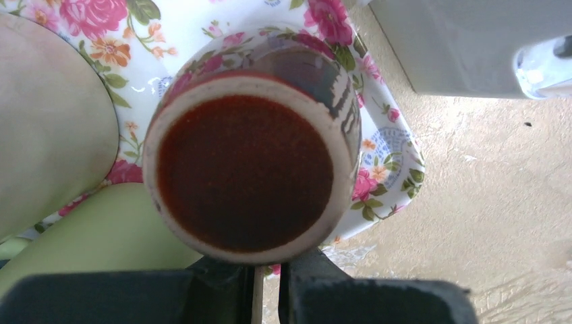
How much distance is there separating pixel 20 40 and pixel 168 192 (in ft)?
0.344

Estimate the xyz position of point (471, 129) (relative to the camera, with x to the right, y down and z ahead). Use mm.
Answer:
(90, -17, 143)

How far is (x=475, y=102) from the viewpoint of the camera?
13.8cm

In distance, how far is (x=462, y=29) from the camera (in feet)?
0.269

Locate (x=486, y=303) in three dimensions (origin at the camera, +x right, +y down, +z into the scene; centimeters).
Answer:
(12.8, 9.1, 18.7)

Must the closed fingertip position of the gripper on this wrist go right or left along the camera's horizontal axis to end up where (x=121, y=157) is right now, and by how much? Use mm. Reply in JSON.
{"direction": "left", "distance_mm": 79}

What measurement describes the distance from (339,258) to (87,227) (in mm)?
131

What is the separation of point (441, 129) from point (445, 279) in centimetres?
10.4

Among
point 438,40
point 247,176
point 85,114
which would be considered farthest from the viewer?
point 85,114

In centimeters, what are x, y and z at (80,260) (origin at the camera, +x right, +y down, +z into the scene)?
(-7.6, 3.4, 10.3)

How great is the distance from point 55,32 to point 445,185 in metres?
0.202

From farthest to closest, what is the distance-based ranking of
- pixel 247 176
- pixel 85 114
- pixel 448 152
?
pixel 448 152
pixel 85 114
pixel 247 176

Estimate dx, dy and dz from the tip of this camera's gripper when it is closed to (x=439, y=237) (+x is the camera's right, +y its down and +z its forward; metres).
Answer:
(0.095, 0.018, 0.020)

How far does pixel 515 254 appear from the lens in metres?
0.172

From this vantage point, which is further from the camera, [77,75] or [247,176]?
[77,75]

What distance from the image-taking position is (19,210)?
95 millimetres

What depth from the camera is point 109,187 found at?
149 millimetres

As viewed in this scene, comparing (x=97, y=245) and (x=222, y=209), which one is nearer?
(x=222, y=209)

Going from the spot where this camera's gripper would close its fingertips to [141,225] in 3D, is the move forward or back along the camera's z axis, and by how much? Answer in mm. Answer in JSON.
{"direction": "back", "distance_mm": 25}

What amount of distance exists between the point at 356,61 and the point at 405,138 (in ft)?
0.131

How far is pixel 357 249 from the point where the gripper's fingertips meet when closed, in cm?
6.0

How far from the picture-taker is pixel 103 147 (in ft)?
0.434

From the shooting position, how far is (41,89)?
10.4 cm

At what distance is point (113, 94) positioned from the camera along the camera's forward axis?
0.136m

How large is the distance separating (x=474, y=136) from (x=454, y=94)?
0.161 feet

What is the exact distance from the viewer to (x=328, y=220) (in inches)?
2.43

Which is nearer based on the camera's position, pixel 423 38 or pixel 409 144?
pixel 423 38
